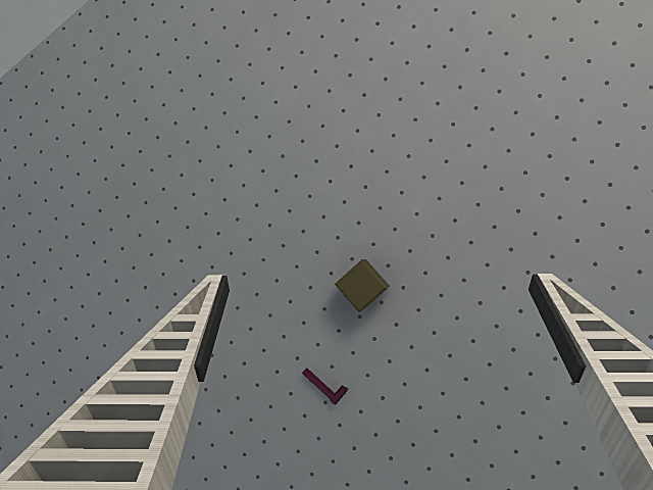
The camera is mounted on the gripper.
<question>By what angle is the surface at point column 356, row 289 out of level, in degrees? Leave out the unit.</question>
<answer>0</answer>
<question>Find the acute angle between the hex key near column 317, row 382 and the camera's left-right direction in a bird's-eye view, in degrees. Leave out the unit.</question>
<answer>40</answer>
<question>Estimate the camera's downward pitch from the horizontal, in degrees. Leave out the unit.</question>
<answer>78</answer>
